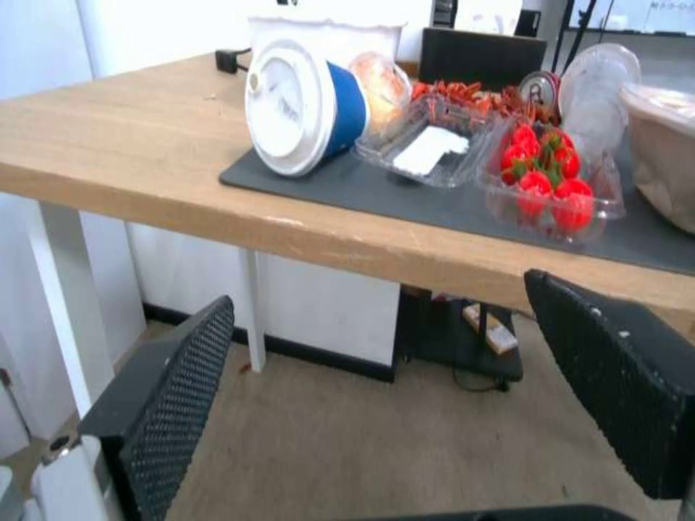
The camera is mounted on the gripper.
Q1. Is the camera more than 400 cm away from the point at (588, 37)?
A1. No

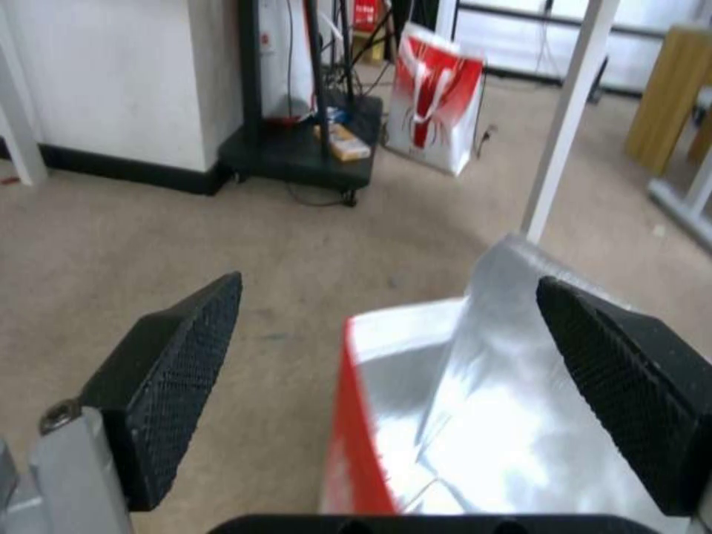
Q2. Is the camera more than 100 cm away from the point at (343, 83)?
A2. Yes

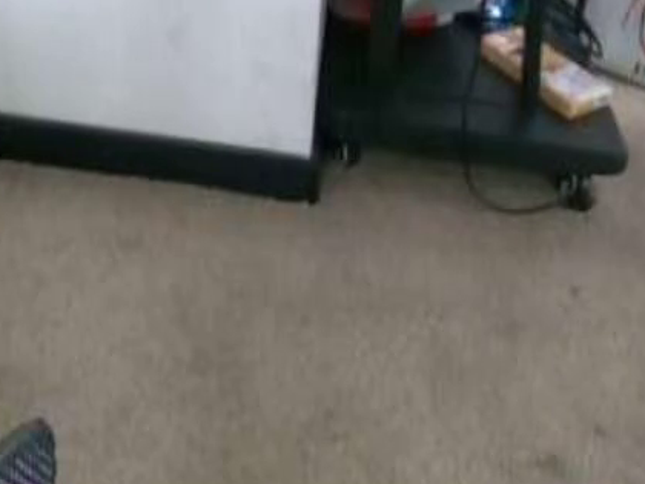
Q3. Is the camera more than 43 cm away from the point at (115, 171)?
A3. Yes

